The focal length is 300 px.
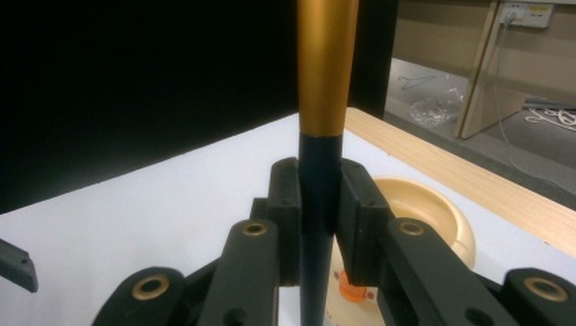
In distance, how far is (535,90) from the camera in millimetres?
1211

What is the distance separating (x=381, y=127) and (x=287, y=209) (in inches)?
19.10

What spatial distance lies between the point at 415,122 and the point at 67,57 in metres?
1.674

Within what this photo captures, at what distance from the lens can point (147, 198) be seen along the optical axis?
384mm

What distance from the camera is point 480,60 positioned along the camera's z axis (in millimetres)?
1320

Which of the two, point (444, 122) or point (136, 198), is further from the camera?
point (444, 122)

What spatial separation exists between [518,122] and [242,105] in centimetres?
172.5

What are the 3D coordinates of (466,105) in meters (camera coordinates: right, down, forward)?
(0.886, -0.287, 1.453)

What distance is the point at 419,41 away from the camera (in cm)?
159.4

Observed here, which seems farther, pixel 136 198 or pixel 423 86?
pixel 423 86

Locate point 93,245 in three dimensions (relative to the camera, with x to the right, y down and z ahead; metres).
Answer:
(-0.215, 0.091, 0.324)

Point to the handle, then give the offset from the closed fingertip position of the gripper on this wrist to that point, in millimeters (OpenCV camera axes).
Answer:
(319, 190), offset (1, 2, -23)

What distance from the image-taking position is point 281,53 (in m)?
0.622

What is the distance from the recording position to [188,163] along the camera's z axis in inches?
17.46

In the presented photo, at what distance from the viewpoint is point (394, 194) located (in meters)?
0.229

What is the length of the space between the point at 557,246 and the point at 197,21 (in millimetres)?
583

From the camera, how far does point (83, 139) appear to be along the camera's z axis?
50.1cm

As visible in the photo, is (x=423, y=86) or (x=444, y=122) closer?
(x=444, y=122)
